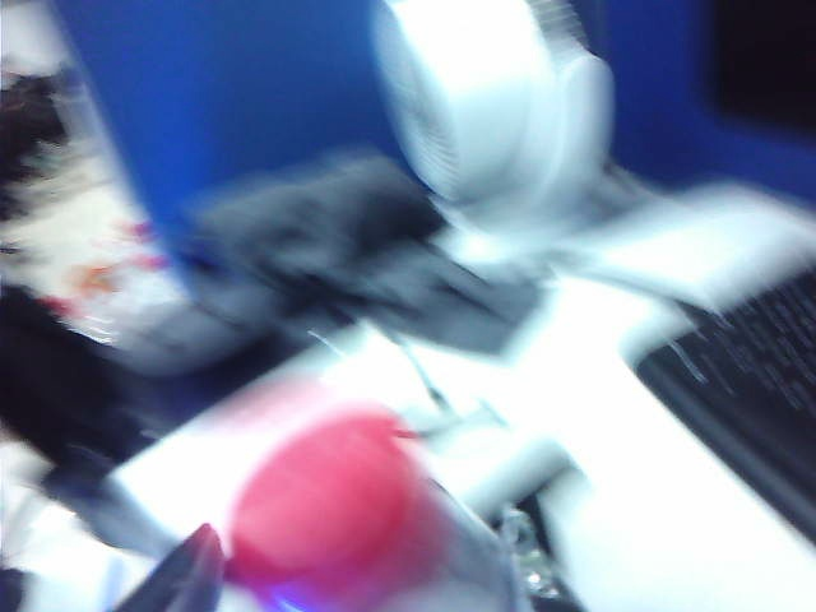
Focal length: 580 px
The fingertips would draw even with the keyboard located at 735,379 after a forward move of 20.7 cm.
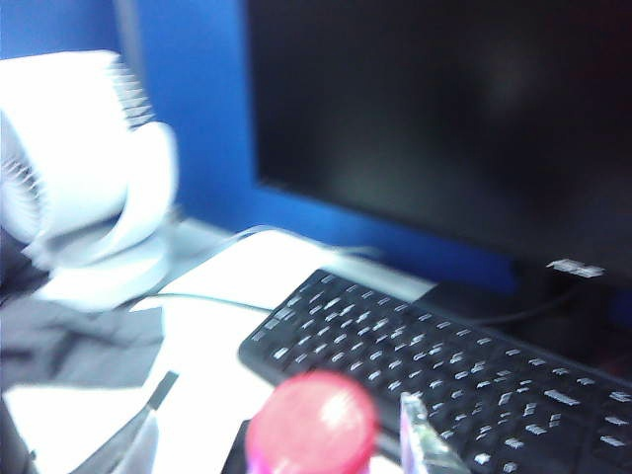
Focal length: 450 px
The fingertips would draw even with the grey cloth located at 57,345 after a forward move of 23.2 cm.
